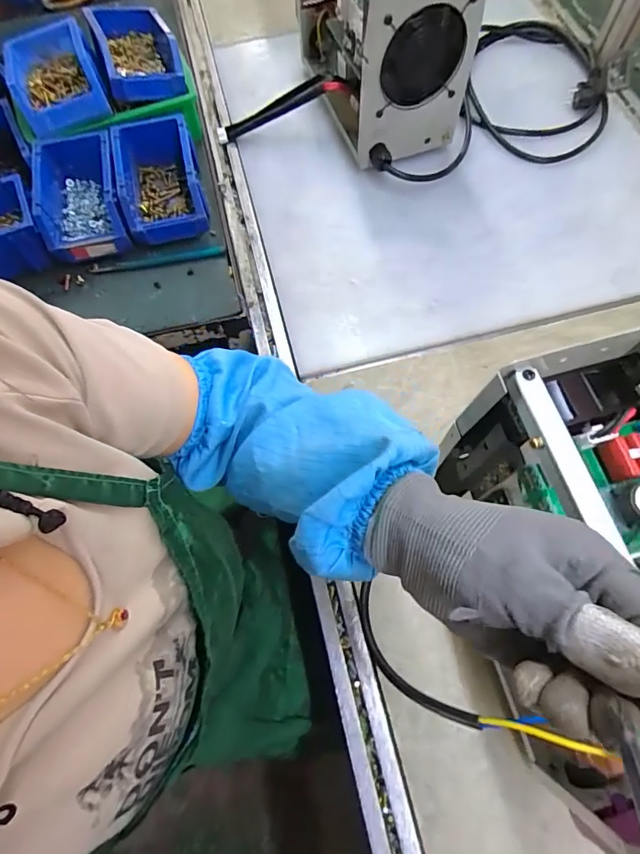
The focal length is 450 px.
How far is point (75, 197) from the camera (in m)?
0.57
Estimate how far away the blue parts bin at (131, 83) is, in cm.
62.6
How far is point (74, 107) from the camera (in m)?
0.59
